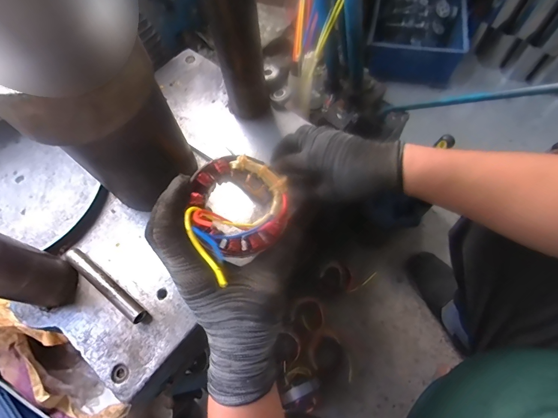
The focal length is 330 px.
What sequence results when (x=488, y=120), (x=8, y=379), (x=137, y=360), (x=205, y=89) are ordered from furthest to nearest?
(x=488, y=120)
(x=8, y=379)
(x=205, y=89)
(x=137, y=360)

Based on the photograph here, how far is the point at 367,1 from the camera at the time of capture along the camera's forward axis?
1077mm

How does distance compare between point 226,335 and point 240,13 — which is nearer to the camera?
point 226,335

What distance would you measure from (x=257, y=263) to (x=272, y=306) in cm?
3.6

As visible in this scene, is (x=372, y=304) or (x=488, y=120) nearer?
(x=372, y=304)

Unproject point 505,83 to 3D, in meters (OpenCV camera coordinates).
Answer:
(0.774, -0.431, 1.120)

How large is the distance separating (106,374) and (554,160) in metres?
0.564

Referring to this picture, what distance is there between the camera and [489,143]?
0.988 metres

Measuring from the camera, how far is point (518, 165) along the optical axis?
1.163 ft

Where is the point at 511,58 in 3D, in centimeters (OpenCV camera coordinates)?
(74.3, -48.2, 104.6)

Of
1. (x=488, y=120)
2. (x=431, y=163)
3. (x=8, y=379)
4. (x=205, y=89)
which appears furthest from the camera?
(x=488, y=120)

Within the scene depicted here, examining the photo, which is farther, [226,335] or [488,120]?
[488,120]

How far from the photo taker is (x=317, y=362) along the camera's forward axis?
747mm

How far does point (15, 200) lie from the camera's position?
0.481 m

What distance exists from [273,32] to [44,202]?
0.536 metres

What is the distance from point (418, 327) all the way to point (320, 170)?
594 mm

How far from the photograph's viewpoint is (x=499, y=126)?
100.4 cm

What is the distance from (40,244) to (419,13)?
4.082 feet

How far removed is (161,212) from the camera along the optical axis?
10.05 inches

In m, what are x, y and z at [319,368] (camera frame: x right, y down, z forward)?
(0.092, 0.361, 0.742)

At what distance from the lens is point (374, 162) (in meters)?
0.378

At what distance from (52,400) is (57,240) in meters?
0.490

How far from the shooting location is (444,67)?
1.016 meters
